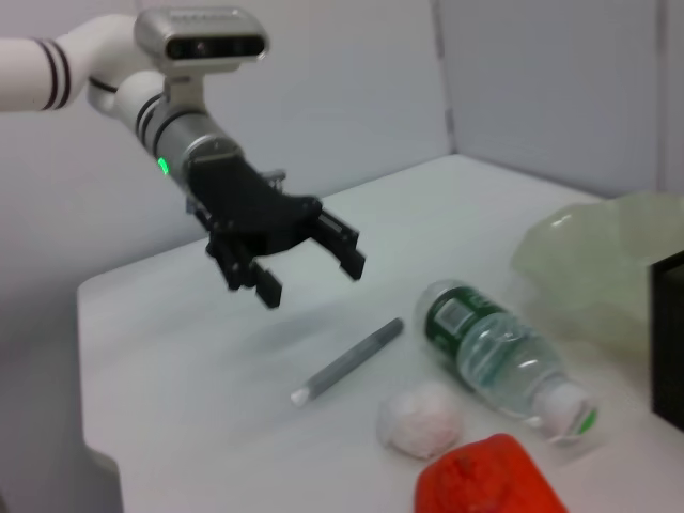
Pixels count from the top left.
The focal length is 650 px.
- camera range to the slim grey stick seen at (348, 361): 542 mm
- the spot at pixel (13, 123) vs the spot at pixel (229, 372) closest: the spot at pixel (229, 372)
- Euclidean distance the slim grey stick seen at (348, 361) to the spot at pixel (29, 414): 602 mm
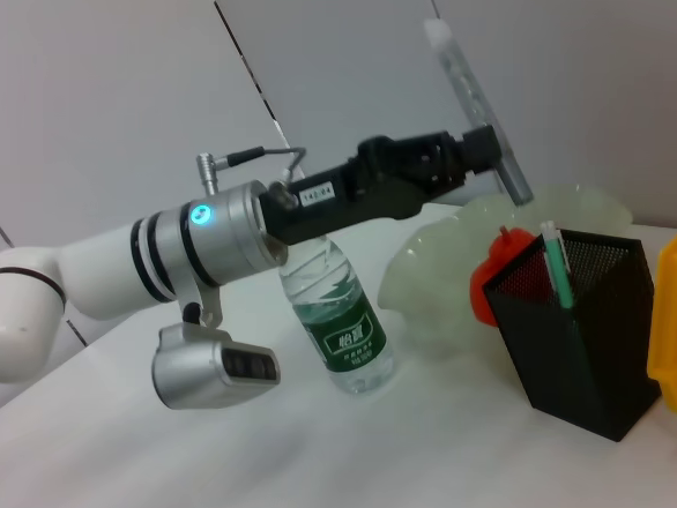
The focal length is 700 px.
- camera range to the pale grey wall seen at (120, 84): 940 mm
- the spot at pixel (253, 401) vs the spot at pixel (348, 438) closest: the spot at pixel (348, 438)
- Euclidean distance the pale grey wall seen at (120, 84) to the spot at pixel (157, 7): 117 mm
